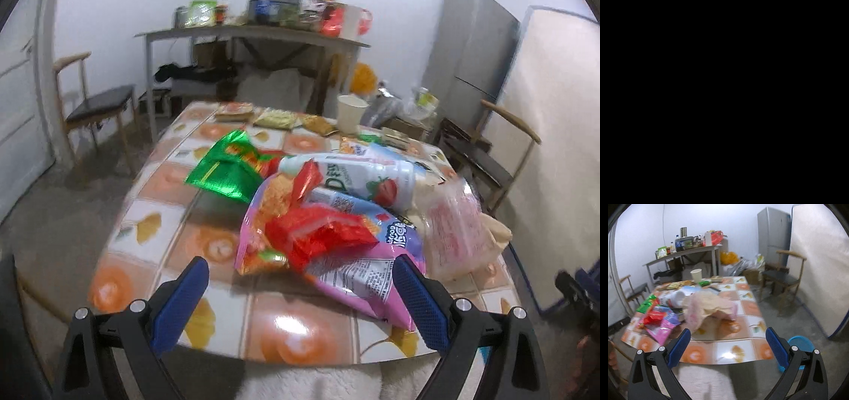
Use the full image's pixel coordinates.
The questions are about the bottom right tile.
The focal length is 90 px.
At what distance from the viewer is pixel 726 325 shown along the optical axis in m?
0.282

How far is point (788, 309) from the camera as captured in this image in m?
1.039

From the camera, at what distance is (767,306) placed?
1.125m

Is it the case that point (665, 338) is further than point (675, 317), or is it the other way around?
point (675, 317)

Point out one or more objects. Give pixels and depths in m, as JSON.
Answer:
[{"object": "blue basket", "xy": [800, 343], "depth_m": 0.471}]

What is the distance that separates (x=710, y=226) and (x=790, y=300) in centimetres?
232.8

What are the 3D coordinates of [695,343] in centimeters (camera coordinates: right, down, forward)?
(-8.9, 10.9, 22.9)

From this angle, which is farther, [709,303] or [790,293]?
[790,293]

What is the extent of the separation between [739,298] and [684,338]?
344 mm

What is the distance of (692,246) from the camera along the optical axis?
0.828 meters

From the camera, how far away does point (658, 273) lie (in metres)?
1.178

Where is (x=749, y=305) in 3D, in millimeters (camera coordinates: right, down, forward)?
(89, 7, 373)

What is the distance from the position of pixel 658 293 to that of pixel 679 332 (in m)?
0.470

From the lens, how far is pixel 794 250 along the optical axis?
112.3cm

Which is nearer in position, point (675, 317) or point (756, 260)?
point (675, 317)

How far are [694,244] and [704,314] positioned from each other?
1.211 m

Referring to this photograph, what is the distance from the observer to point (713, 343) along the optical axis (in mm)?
231

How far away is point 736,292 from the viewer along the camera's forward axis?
460mm
